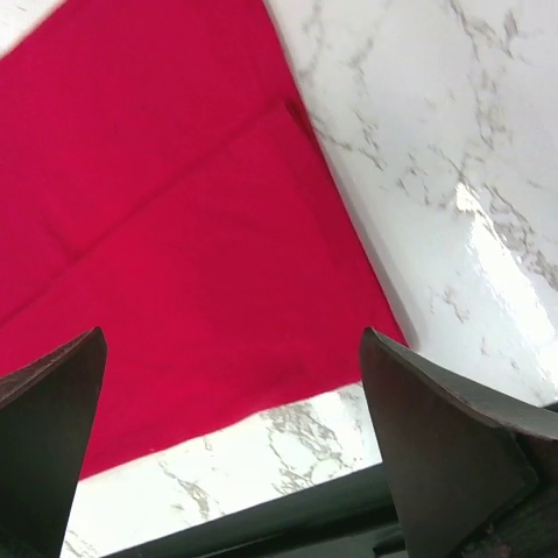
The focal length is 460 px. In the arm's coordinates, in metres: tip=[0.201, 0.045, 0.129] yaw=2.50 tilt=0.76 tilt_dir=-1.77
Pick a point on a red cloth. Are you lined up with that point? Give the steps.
Red cloth: at (127, 179)
Where the gripper would land if it went straight down: (312, 277)
Gap right in the picture ≈ -0.122 m
Gap up in the picture ≈ 0.056 m
Picture right, in the arm's axes = (cos(yaw), sin(yaw)) = (cos(2.50), sin(2.50)) = (-0.801, 0.598)
Picture up, in the arm's axes = (-sin(yaw), cos(yaw)) = (-0.598, -0.801)
Move = gap right · picture right + gap up · picture up = -0.122 · (-0.801, 0.598) + 0.056 · (-0.598, -0.801) = (0.064, -0.118) m
Target = tip + move = (0.201, 0.045) + (0.064, -0.118) = (0.265, -0.073) m
Length of the move = √(0.064² + (-0.118)²) = 0.134 m
Lined up (within 0.02 m)? 0.134 ≥ 0.02, so no
